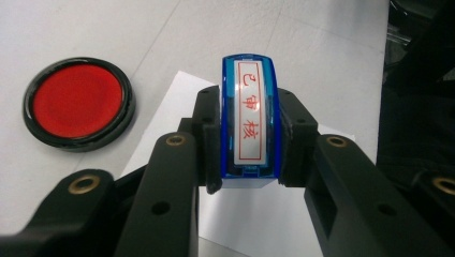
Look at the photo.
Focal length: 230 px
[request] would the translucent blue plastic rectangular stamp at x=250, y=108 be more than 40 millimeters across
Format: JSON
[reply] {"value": false}
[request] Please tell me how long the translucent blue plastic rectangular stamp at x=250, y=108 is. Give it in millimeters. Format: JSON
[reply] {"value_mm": 58}
